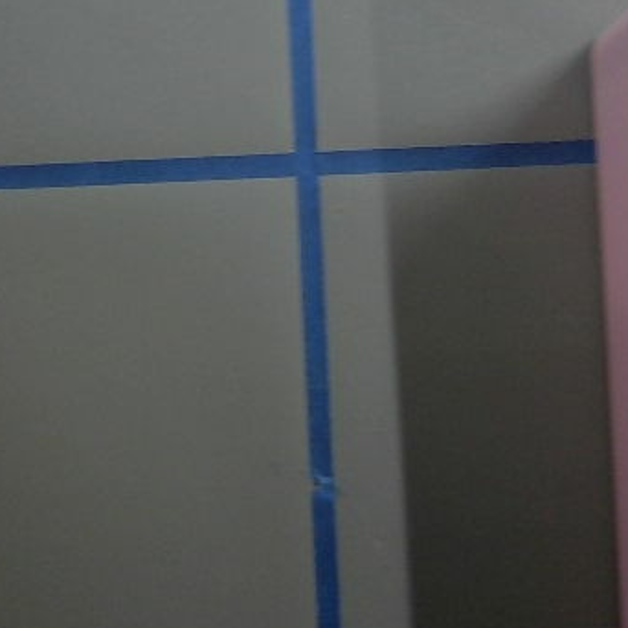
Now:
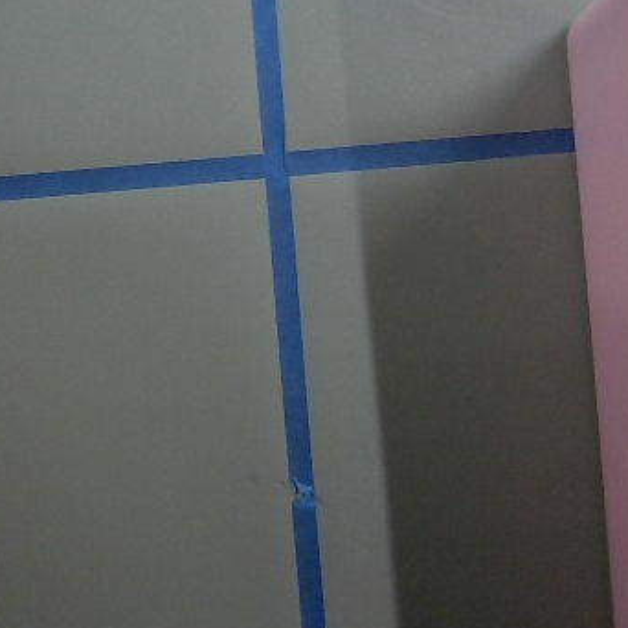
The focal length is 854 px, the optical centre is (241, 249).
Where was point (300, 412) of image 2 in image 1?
[321, 405]
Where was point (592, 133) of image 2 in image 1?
[615, 143]
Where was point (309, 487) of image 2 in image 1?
[328, 478]
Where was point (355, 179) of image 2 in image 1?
[382, 180]
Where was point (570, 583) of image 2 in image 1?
[578, 582]
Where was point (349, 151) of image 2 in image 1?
[378, 153]
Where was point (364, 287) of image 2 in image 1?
[388, 286]
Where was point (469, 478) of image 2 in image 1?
[483, 476]
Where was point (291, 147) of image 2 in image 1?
[321, 147]
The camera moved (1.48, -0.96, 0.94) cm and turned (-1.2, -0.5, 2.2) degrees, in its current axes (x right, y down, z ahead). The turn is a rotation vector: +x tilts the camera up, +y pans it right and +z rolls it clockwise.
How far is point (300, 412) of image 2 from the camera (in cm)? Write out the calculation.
Match in image 1: (321, 405)
Lens distortion: small
Without the rotation = (321, 405) rotated by (1.2, 0.5, -2.2) degrees = (334, 383)
Parallax in x = 334 - 300 = 34 px
Pixels from centre = 334 - 241 = 93 px
Depth = (focal length × move right - pixels from centre × move ahead) / parallax = (854 × 1.48 - 93 × 0.94) / 34 = (1263.92 - 87.42) / 34 = 1176.5 / 34 = 34.6 cm
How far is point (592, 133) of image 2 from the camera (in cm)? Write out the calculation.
Match in image 1: (615, 143)
Lens distortion: small
Without the rotation = (615, 143) rotated by (1.2, 0.5, -2.2) degrees = (620, 110)
Parallax in x = 620 - 592 = 28 px
Pixels from centre = 620 - 241 = 379 px
Depth = (focal length × move right - pixels from centre × move ahead) / parallax = (854 × 1.48 - 379 × 0.94) / 28 = (1263.92 - 356.26) / 28 = 907.66 / 28 = 32.4 cm
